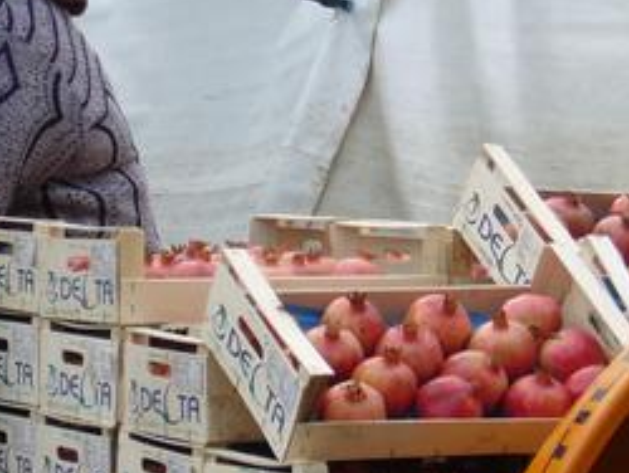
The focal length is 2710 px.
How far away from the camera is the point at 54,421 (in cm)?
595

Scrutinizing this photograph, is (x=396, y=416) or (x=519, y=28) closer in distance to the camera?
(x=396, y=416)

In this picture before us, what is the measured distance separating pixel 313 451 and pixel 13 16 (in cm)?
177

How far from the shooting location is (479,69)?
25.7 ft

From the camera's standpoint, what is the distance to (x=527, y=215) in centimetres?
573

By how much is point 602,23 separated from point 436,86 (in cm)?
70

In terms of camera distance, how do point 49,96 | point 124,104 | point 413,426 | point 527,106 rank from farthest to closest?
point 124,104, point 527,106, point 49,96, point 413,426

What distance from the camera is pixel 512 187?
19.1 feet

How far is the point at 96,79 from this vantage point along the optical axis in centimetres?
636

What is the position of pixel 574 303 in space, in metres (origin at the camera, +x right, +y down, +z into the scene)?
(0.52, 0.13, 5.43)

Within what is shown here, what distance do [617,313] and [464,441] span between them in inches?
18.5

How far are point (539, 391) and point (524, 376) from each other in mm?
88

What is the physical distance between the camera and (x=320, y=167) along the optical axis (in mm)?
8302

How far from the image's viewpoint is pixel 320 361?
16.1 feet

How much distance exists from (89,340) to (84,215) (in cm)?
68

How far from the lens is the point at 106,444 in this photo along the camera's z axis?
18.6ft

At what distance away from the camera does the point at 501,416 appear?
5.21 metres

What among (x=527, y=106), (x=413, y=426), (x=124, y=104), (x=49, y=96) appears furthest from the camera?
(x=124, y=104)

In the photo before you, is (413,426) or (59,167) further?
(59,167)

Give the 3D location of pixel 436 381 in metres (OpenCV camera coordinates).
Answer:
(0.23, 0.27, 5.13)

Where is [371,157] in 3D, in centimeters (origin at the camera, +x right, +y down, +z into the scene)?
(17, -24, 821)

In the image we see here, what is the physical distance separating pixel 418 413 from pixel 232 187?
3.64 metres

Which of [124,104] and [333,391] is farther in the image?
[124,104]
